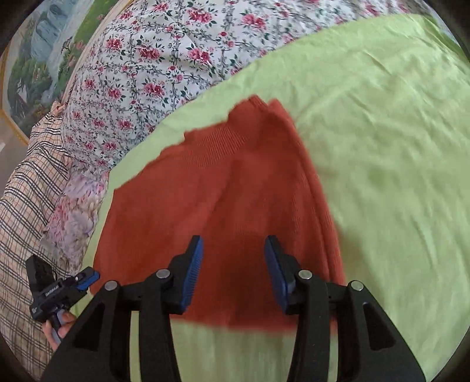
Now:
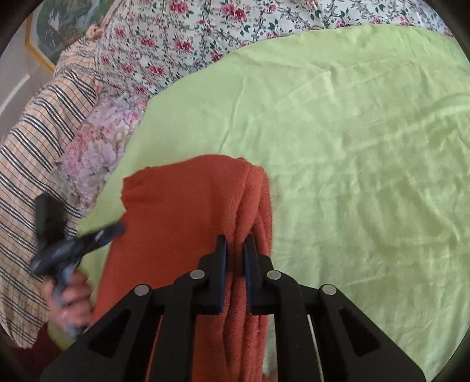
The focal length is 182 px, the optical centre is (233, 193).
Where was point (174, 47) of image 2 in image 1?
[119, 126]
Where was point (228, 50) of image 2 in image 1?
[158, 121]
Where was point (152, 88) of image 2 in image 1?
[111, 160]
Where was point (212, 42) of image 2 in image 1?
[145, 116]
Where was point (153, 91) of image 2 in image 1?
[112, 163]
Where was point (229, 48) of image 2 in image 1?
[158, 119]
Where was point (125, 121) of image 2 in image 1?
[95, 192]
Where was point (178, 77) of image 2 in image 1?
[128, 149]
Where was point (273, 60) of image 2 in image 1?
[185, 125]
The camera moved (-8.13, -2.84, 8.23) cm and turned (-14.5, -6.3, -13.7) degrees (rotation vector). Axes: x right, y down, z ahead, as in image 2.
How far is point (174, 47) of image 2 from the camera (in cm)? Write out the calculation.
Same point in image 1: (119, 126)
Lens distortion: too large to triangulate
Depth ~ 29.6 cm
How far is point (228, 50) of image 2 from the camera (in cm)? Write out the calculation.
Same point in image 1: (158, 121)
Lens distortion: too large to triangulate
Depth ~ 29.5 cm
